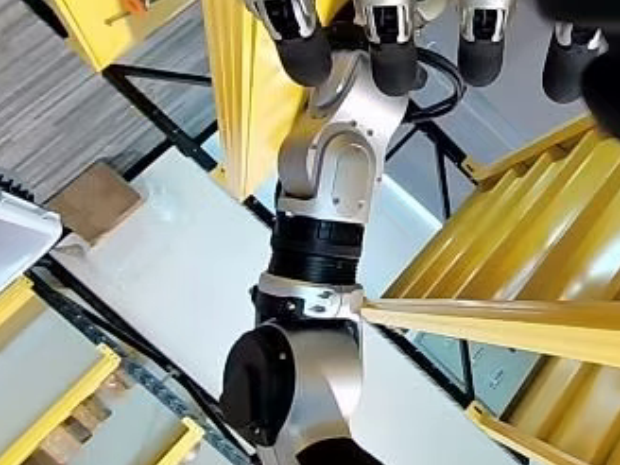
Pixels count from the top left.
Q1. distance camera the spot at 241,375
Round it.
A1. 17 inches.

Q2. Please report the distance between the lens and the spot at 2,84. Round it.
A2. 65 inches or so.

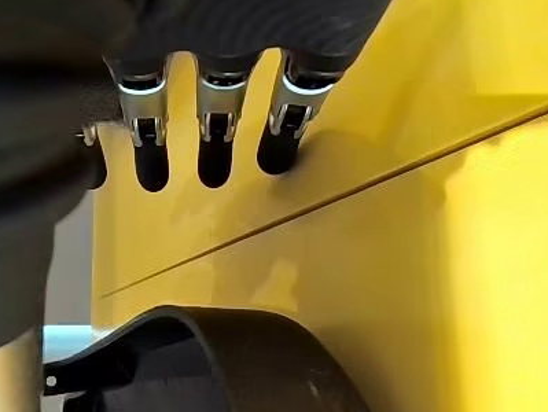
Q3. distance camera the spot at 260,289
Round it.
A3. 10 inches.

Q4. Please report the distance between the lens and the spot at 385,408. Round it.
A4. 7 inches or so.

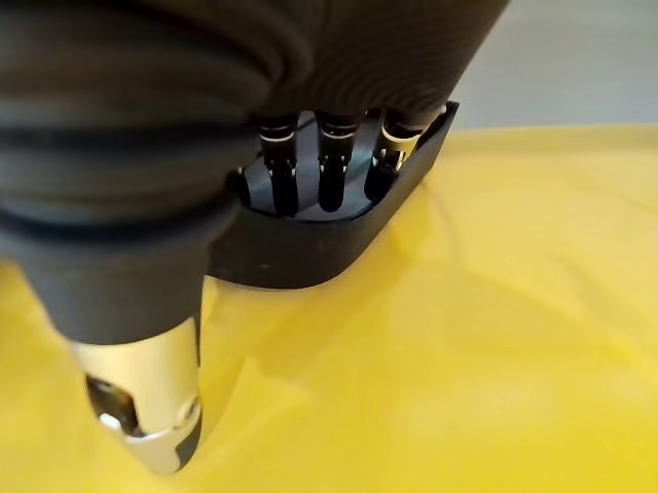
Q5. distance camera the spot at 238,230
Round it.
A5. 6 inches.

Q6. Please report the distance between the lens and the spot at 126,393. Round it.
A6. 3 inches or so.

